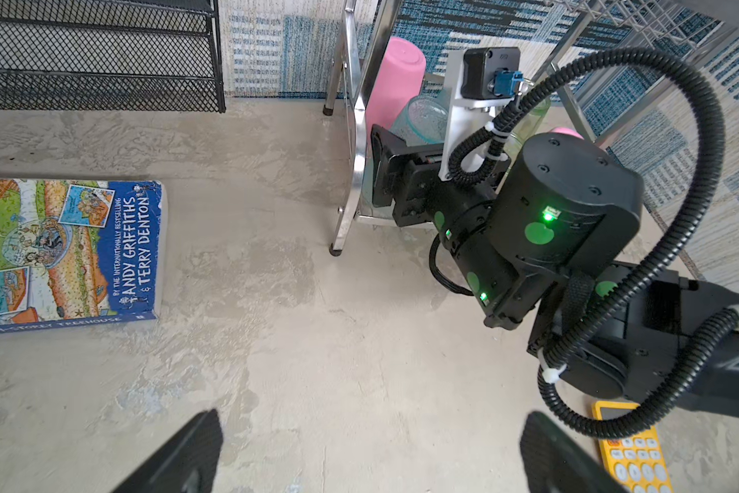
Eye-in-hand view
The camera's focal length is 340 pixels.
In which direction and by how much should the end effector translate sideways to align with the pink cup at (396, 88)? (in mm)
right 37
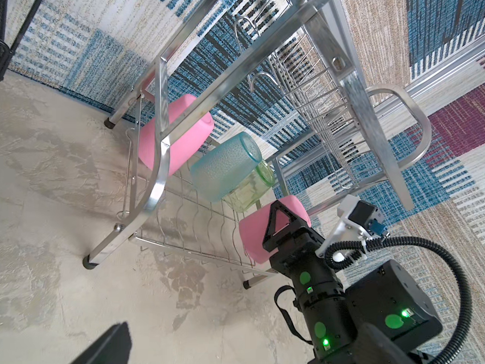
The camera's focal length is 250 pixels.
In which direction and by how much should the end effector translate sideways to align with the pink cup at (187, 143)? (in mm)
left 73
